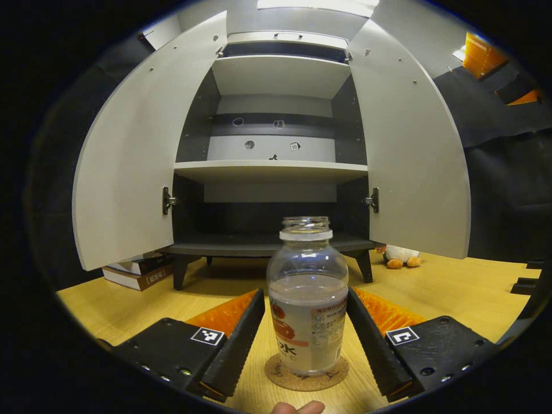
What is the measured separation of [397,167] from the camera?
282mm

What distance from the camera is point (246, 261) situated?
0.662 m

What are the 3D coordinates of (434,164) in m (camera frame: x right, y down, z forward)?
(0.230, -0.075, 0.189)

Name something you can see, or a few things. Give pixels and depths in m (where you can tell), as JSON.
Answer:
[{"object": "tabletop", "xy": [445, 287], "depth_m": 0.261}, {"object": "bottle", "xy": [307, 299], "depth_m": 0.101}, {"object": "coaster", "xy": [307, 374]}, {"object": "cabinet", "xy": [272, 167], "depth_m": 0.378}]

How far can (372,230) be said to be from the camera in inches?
14.69

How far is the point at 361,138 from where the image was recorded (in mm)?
421

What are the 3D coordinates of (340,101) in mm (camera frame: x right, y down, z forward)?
(219, -449, 547)

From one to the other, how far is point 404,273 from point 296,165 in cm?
45.6

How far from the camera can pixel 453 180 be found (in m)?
0.157

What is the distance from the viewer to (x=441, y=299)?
21.7cm

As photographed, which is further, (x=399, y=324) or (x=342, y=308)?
(x=342, y=308)

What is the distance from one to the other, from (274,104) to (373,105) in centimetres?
43.1

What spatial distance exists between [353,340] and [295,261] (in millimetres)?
219

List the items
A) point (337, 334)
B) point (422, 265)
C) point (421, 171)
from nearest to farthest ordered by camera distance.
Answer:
point (337, 334)
point (421, 171)
point (422, 265)

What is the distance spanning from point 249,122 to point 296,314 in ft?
2.299

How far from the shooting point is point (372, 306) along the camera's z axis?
9.4 centimetres

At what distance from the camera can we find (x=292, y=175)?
460mm

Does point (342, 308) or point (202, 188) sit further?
point (202, 188)
